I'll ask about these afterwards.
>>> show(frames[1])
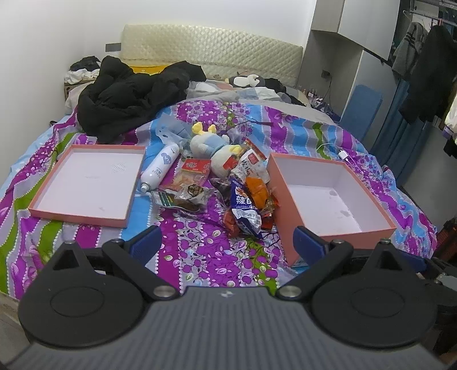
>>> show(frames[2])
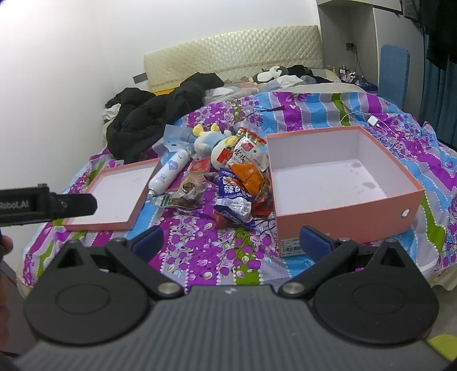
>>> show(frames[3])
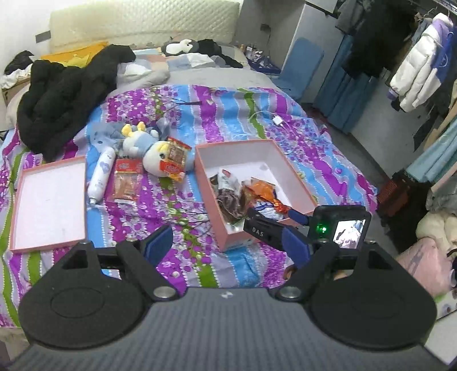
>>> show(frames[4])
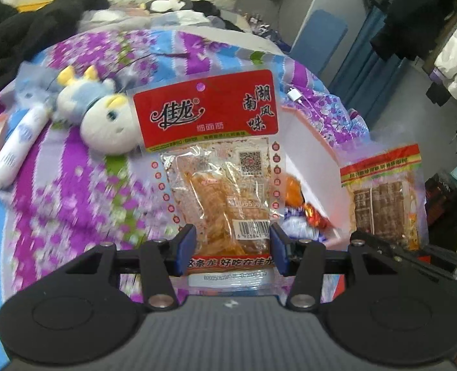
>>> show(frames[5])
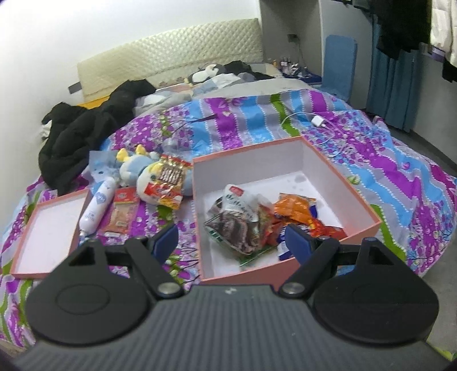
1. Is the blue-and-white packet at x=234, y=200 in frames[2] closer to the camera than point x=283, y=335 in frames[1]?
No
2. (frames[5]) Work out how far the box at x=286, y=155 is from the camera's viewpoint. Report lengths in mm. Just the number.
592
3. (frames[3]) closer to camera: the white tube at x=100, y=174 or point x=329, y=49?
white tube at x=100, y=174
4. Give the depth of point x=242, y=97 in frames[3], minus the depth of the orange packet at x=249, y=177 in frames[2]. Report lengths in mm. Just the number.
516
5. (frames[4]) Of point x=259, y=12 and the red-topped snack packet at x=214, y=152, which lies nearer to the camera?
red-topped snack packet at x=214, y=152
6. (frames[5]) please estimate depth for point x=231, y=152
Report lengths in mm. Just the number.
558
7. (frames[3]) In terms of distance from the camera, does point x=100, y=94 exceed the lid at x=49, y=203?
Yes
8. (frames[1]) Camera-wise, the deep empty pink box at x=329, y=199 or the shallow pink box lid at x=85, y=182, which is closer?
shallow pink box lid
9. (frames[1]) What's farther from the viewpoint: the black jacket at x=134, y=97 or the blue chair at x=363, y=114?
blue chair
